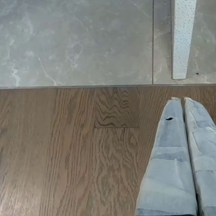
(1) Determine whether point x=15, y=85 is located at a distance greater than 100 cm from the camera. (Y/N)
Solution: N
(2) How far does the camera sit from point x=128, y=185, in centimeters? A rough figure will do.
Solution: Approximately 68 cm
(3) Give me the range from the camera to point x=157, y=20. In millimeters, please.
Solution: Approximately 858 mm
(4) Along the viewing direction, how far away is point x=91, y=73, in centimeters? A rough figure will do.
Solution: Approximately 83 cm
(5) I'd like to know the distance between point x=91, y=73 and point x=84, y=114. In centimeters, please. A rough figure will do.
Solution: Approximately 14 cm
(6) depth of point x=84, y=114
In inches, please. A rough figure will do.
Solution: Approximately 31 in
